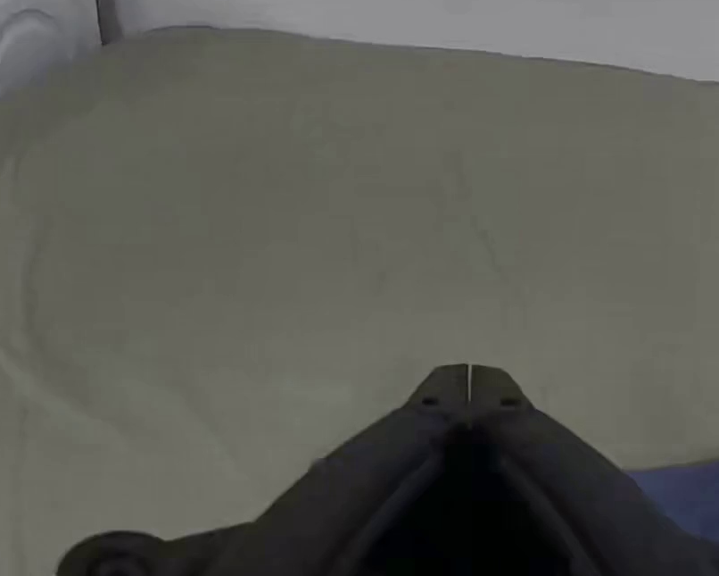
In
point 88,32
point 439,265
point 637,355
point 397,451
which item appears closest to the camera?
point 397,451

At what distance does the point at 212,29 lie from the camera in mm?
1057

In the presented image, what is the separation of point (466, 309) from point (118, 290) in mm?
283

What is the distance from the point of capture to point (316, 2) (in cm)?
101.9

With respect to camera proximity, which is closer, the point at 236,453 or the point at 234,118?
the point at 236,453

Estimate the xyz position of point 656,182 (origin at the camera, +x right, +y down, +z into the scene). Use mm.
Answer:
(345, -112, 511)

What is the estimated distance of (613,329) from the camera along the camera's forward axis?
1.154ft

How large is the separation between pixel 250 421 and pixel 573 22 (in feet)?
3.33

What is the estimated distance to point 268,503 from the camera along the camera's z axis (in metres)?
0.28

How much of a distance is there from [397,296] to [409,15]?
84.4cm

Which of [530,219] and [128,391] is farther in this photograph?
[530,219]

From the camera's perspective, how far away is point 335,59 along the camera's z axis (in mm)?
870

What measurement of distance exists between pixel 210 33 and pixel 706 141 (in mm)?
1019

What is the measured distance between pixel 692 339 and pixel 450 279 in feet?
0.66

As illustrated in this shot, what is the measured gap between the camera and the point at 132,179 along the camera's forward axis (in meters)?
0.54

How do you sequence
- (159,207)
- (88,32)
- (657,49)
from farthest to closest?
(88,32), (657,49), (159,207)

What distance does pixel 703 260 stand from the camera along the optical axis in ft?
1.31

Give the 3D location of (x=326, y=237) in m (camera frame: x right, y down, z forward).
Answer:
(-0.029, -0.043, 0.452)

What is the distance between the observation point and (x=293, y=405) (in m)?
0.33

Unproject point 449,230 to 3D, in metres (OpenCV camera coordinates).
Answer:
(0.081, -0.052, 0.456)

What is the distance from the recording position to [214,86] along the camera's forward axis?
0.75m

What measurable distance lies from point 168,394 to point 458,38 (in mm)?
967
